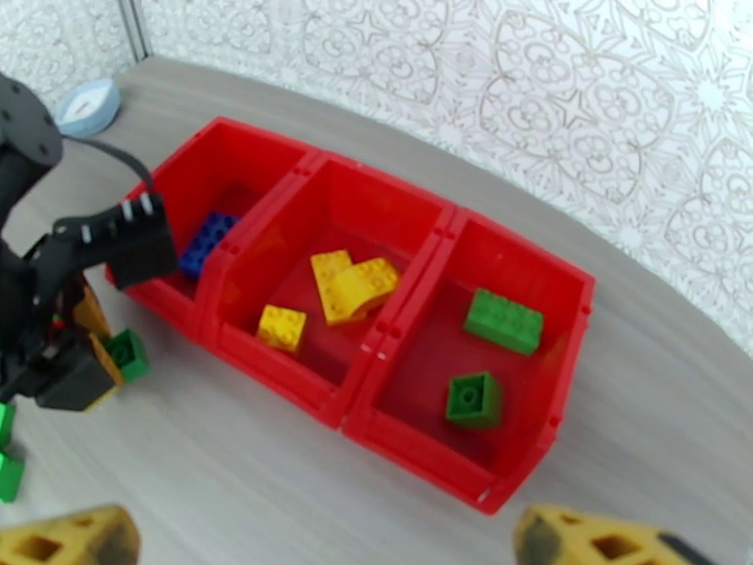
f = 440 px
[request] Relative to the green lego seen at (496, 319), is steering to the left a move toward or away from it?
[reply] away from
[request] Poking the blue lego seen at (190, 262) so it moves away from the image's vertical centre line: left or right side?
[reply] right
[request] Looking at this photo directly, which side of the picture is the green lego seen at (496, 319) on, left or right?
[reply] right
[request] If the blue lego seen at (190, 262) were moved across to the opposite side of the gripper, which way would it go in the image, right or left?
[reply] right
[request] Coming at the yellow lego seen at (280, 325) from the side opposite the gripper: is that from the right or left in the image?
[reply] left
